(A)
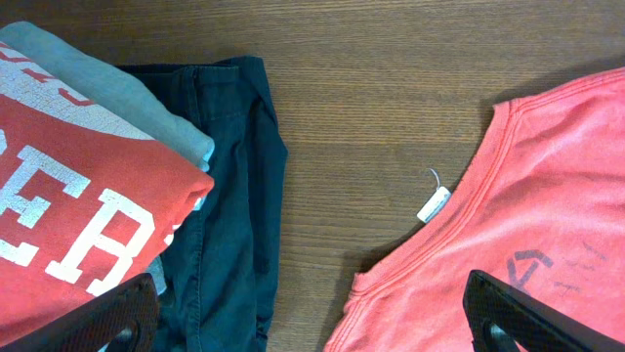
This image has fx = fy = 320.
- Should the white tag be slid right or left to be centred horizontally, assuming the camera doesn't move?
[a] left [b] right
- [a] left
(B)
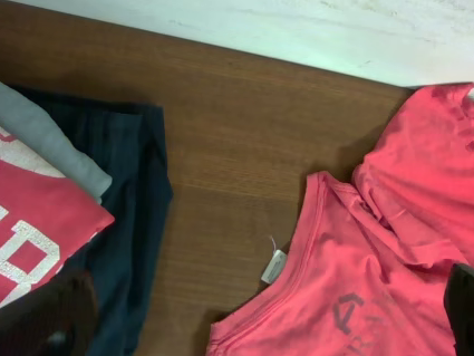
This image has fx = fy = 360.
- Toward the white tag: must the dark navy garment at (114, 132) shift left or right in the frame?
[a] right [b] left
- [a] right
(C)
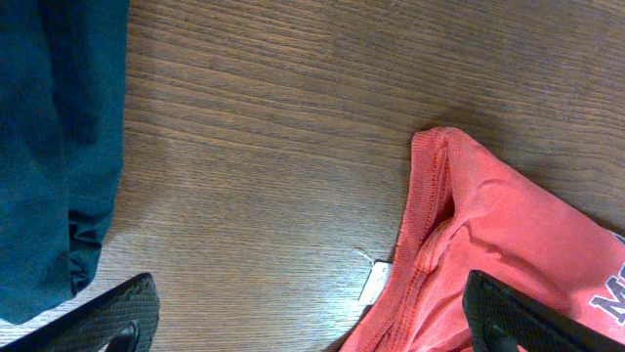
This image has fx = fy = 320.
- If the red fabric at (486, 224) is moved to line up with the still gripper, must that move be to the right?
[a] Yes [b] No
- [b] No
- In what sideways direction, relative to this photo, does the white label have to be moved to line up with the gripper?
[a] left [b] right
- [a] left
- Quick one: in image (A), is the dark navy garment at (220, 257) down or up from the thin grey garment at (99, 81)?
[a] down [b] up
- [a] down
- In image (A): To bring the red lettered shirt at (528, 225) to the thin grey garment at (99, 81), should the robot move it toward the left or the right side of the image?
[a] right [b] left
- [b] left
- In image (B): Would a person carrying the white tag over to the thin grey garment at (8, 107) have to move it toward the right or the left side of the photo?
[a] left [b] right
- [a] left
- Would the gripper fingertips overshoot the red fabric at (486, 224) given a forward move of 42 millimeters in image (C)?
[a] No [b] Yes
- [a] No
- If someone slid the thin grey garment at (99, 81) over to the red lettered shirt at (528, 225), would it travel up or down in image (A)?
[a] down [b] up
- [a] down
